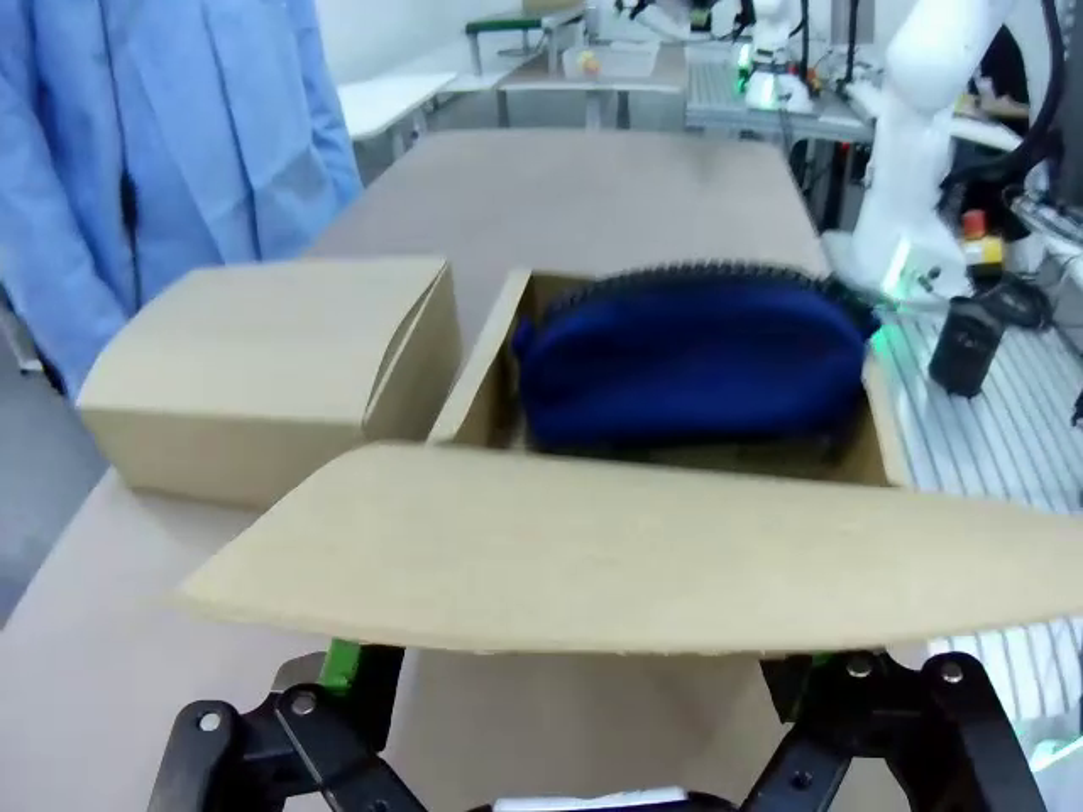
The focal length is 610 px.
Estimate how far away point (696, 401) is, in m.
0.355
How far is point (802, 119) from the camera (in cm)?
157.3
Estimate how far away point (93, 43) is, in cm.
37.1
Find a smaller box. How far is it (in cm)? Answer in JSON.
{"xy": [263, 381], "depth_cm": 33.6}
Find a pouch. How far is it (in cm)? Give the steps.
Position in the image: (686, 362)
Edge pixels: (691, 265), (703, 440)
Apparent size = sqrt((703 - 691)^2 + (440 - 265)^2) = 175 px
Real size ≈ 10.6 cm
Depth = focal length * real size / apparent size = 610 * 10.6 / 175 = 36.9 cm
